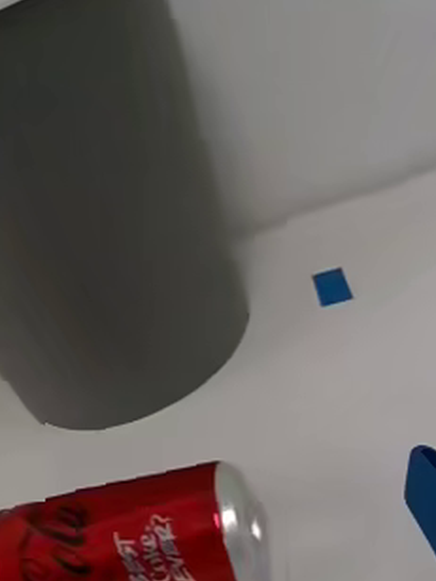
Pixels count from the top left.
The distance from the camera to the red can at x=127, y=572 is 275 mm.
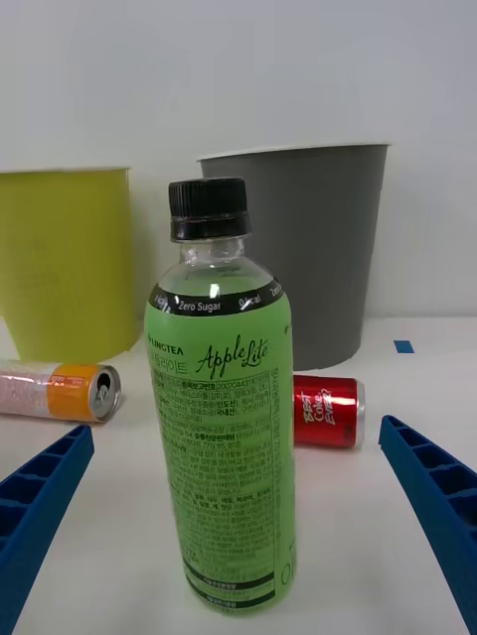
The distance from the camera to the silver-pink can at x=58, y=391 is 347 mm.
